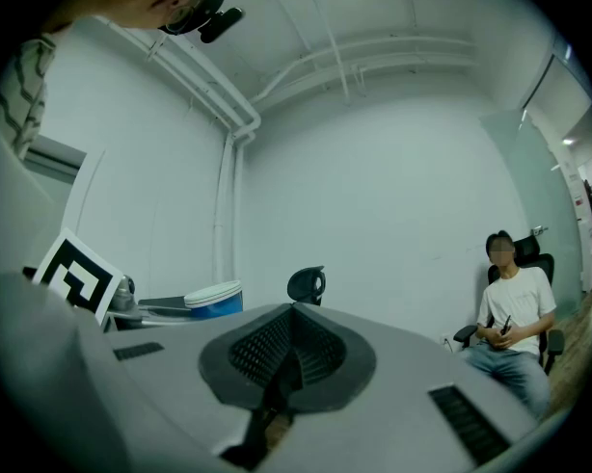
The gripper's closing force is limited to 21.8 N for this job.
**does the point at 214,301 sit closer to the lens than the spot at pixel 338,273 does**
Yes.

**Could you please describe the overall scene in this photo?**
The photo is a fisheye view of a room with pale walls and white pipes running along the wall and ceiling. A person in a light T-shirt and jeans sits in a dark office chair on the right, and part of another person shows at the upper left. A large grey surface with a dark, mesh-like recess fills the foreground, with a black-and-white marker to its left.

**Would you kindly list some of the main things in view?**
Seated person, office chairs, pipes, black-and-white marker, blue-and-white tub, glass door

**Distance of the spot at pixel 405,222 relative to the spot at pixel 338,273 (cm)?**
I'd say 67 cm.

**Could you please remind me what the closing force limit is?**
21.8 N

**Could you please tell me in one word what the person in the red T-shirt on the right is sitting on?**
Chair (the T-shirt is white, not red)

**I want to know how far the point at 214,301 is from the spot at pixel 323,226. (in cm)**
About 115 cm apart.

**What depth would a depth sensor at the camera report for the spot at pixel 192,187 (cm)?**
It's 105 cm away.

